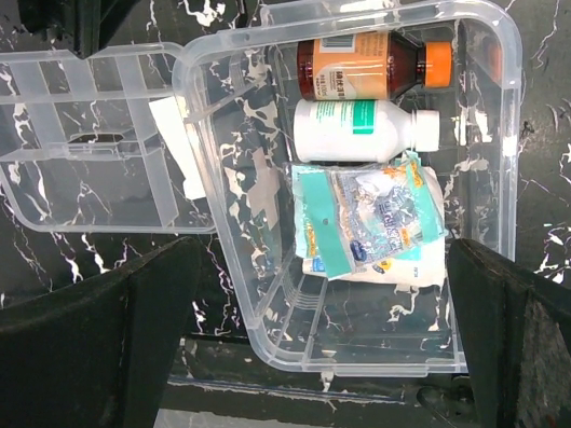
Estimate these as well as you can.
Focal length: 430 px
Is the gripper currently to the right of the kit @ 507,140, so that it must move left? Nope
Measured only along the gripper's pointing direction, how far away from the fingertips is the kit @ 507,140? 6.5 cm
